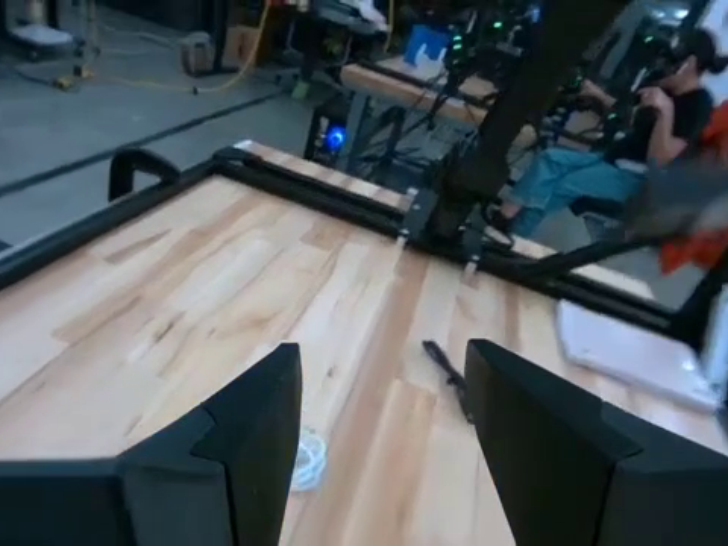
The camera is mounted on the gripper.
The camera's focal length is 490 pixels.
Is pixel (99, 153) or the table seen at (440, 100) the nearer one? the table seen at (440, 100)
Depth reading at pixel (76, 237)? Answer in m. ~0.51 meters
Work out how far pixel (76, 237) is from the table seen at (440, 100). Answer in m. ~1.69 meters
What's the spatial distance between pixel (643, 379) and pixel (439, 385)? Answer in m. ~0.27 meters
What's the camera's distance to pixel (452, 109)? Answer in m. ~1.96 meters
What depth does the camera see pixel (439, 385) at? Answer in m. ~0.49 meters
